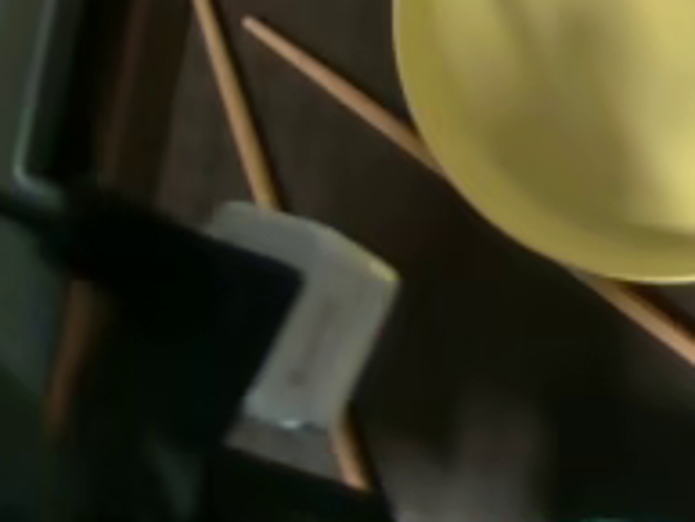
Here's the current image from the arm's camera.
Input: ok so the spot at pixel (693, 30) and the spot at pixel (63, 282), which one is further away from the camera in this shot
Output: spot at pixel (63, 282)
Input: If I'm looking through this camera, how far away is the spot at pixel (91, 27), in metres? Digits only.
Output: 0.457
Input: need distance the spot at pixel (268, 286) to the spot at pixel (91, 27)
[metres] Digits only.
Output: 0.245
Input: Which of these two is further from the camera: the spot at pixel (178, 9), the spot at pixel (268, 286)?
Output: spot at pixel (178, 9)
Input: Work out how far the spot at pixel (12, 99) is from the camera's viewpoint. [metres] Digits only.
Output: 0.433
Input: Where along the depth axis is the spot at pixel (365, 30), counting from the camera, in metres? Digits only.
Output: 0.409
